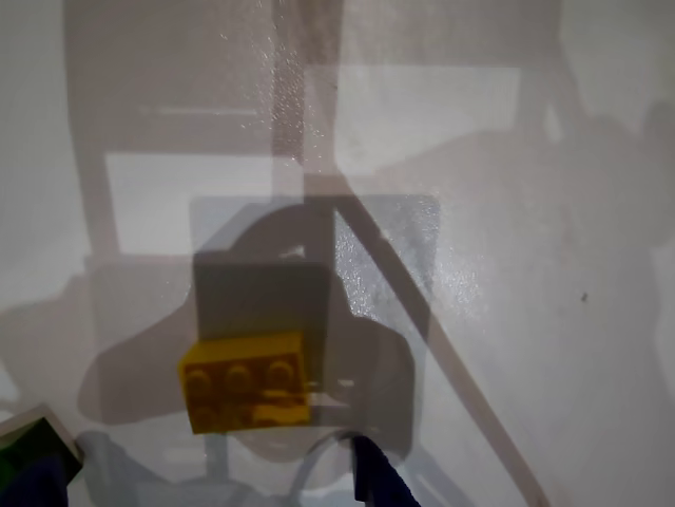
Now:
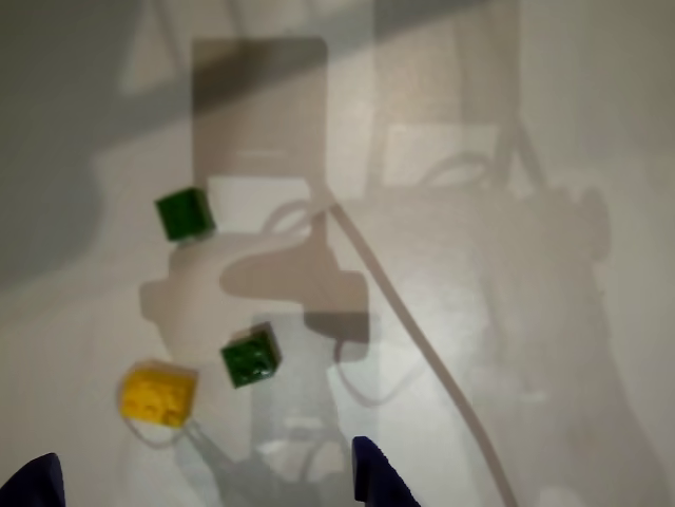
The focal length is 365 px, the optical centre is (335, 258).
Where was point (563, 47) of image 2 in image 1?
out of view
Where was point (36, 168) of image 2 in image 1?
out of view
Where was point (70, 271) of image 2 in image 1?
out of view
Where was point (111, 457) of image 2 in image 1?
out of view
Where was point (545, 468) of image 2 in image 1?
out of view
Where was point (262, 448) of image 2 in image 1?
out of view
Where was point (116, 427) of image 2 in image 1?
out of view
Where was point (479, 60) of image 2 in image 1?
out of view
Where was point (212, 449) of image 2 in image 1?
out of view
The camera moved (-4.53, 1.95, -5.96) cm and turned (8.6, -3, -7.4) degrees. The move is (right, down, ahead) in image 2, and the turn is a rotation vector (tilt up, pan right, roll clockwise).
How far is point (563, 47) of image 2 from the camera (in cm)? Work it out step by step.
Match in image 1: out of view, so can't triangulate
Depth: about 12.9 cm
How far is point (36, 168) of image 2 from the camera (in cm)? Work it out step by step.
Match in image 1: out of view, so can't triangulate
Depth: about 15.3 cm
